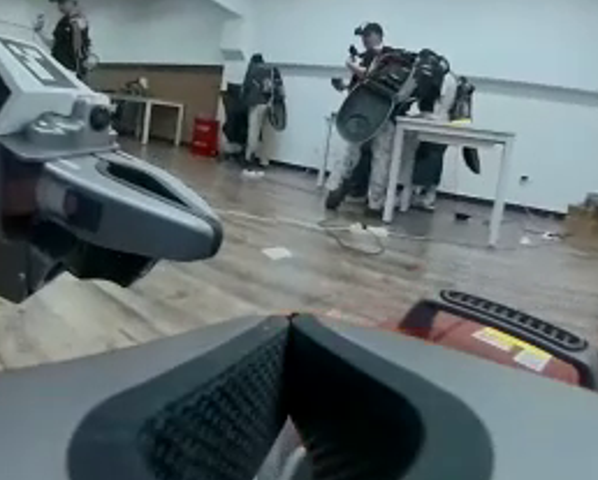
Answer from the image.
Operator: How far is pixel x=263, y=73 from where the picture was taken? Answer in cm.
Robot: 389.5 cm
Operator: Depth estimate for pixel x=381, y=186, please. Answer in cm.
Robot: 268.9 cm
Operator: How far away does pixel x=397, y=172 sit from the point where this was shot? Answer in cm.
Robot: 248.5 cm
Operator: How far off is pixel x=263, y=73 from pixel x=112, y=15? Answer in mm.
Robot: 3263 mm
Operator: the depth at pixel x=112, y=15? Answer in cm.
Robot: 460.8 cm
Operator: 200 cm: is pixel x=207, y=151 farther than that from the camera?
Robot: Yes
